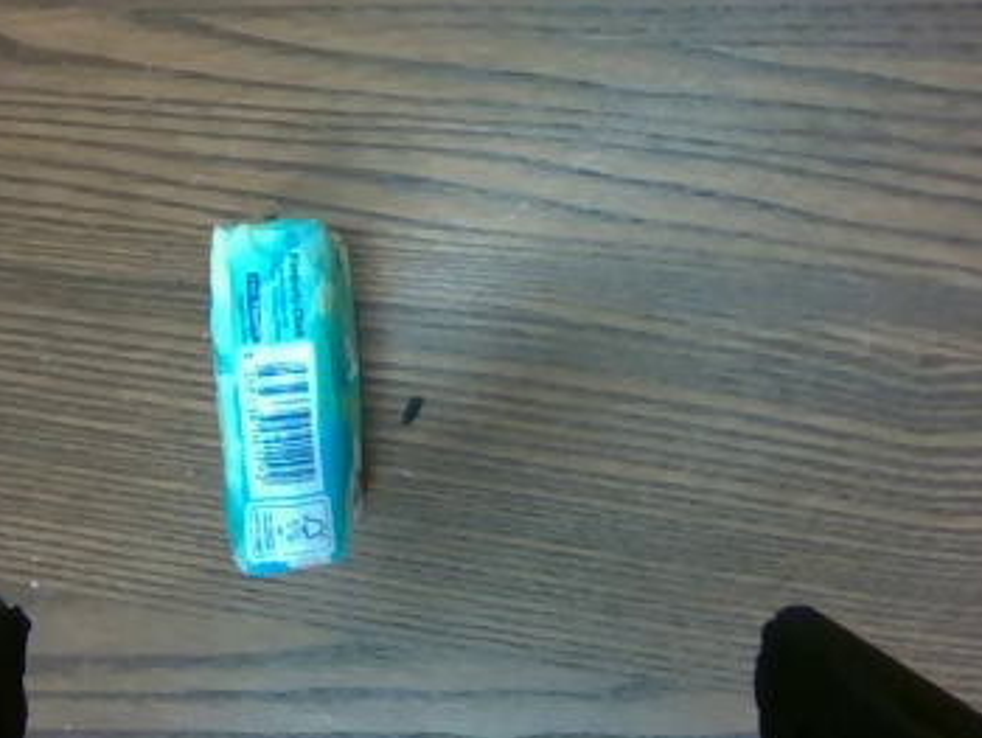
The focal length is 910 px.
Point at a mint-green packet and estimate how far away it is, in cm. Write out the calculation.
Location: (281, 273)
Edges: (277, 223), (298, 564)
Apparent size = sqrt((298 - 277)^2 + (564 - 223)^2) = 342 px
Real size: about 7.2 cm
Distance = focal length * real size / apparent size = 910 * 7.2 / 342 = 19.2 cm
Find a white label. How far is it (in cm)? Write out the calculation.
Location: (273, 363)
Edges: (274, 346), (287, 497)
Apparent size = sqrt((287 - 274)^2 + (497 - 346)^2) = 152 px
Real size: about 3.2 cm
Distance = focal length * real size / apparent size = 910 * 3.2 / 152 = 19.2 cm
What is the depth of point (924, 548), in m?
0.22
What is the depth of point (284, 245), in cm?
19.3
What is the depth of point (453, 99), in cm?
23.8
